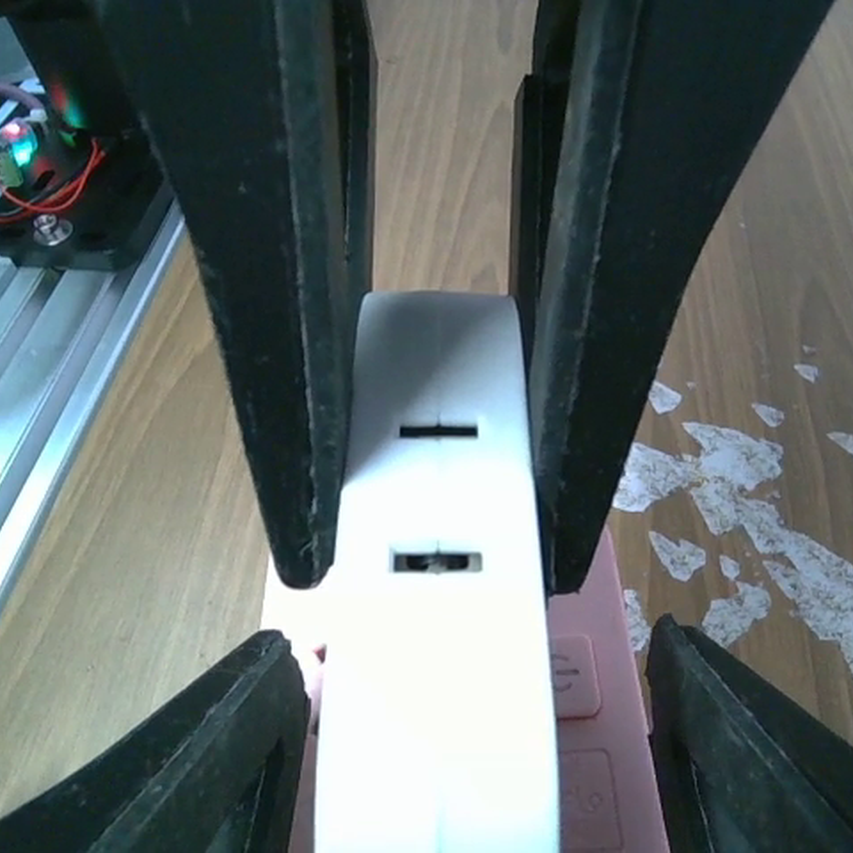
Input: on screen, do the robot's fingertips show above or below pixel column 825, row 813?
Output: Above.
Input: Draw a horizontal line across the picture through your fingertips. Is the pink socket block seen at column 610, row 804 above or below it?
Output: Below.
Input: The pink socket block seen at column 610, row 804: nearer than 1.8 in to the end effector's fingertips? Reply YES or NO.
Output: YES.
